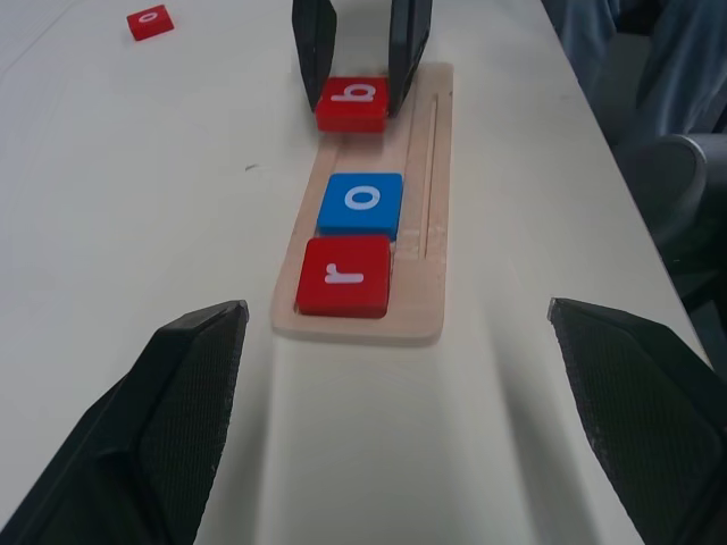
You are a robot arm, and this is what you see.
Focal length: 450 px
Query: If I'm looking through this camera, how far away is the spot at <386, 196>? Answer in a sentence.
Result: The spot at <386, 196> appears at a camera distance of 16.3cm.
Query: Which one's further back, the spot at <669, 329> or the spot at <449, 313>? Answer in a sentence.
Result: Out of the spot at <669, 329> and the spot at <449, 313>, the one further from the camera is the spot at <449, 313>.
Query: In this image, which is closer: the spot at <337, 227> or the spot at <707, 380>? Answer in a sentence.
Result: Comparing how far the spot at <337, 227> and the spot at <707, 380> are from the camera, the nearer is the spot at <707, 380>.
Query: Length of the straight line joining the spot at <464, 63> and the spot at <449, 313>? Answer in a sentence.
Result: Measured point to point, the spot at <464, 63> and the spot at <449, 313> are 16.2cm apart.
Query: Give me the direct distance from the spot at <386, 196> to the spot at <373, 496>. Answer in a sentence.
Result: The segment joining the spot at <386, 196> and the spot at <373, 496> has a length of 9.9cm.
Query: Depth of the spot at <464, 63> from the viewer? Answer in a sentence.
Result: The distance from the camera to the spot at <464, 63> is 24.3cm.
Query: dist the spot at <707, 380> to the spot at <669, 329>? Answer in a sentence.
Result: The spot at <707, 380> and the spot at <669, 329> are 1.3cm apart.
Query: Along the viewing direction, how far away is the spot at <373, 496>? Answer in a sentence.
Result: Seen from the camera, the spot at <373, 496> lies at a depth of 11.8cm.
